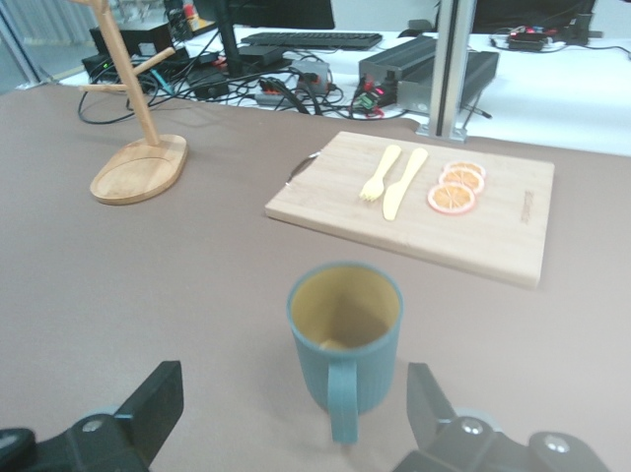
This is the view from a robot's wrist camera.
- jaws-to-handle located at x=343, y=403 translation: Right by 2.6 centimetres, then down by 4.5 centimetres, then forward by 6.7 centimetres
